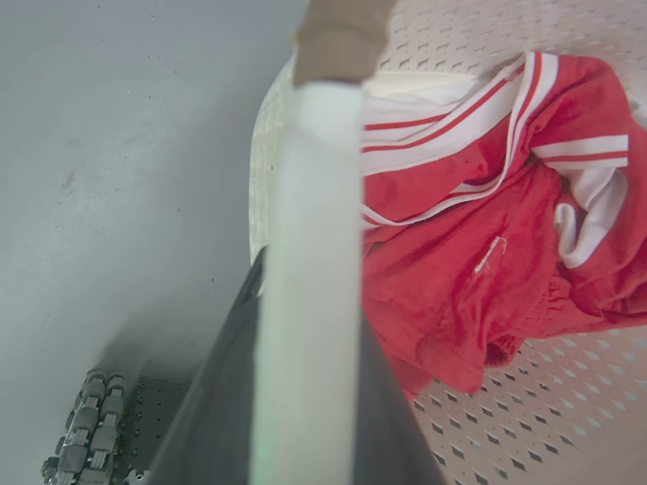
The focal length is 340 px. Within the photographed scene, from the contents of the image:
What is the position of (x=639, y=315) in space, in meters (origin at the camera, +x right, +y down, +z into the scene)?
(0.206, 0.048, 0.220)

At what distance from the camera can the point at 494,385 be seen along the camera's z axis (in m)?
0.241

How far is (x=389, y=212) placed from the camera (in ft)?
0.723

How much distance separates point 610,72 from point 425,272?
0.535ft

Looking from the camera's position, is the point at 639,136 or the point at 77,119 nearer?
the point at 639,136

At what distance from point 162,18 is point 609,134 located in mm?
380

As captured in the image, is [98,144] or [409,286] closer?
[409,286]

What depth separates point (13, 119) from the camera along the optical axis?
0.287 metres

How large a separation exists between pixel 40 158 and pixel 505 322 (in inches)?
16.73

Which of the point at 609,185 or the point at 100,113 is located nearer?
the point at 609,185

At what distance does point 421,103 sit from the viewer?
222 mm

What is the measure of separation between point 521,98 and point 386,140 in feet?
0.276

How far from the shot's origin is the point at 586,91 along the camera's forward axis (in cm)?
19.9

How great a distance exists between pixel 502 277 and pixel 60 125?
40.6 centimetres

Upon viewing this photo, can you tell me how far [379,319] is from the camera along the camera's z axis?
0.737 ft

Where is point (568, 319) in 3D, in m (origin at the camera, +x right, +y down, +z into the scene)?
(0.162, 0.051, 0.226)

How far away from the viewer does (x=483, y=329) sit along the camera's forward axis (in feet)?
0.717

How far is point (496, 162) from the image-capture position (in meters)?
0.225

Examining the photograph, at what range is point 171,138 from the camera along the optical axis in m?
0.325

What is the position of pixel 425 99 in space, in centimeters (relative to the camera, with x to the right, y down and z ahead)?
(6.8, -9.6, 22.3)

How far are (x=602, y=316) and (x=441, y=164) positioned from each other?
0.480ft
